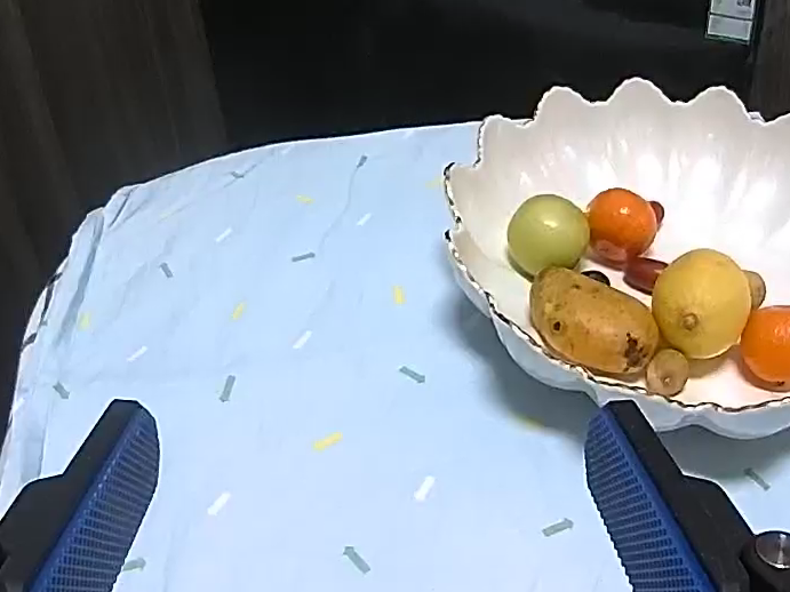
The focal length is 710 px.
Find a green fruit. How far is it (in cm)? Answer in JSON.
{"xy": [548, 236], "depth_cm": 37.6}
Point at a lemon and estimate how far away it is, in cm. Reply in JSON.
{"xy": [700, 297], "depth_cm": 30.9}
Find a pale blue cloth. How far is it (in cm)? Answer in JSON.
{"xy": [274, 303], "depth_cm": 41.3}
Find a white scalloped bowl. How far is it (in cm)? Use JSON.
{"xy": [757, 189], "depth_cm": 42.2}
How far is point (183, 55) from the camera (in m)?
0.788
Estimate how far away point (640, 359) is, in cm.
32.0
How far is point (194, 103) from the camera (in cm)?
82.8
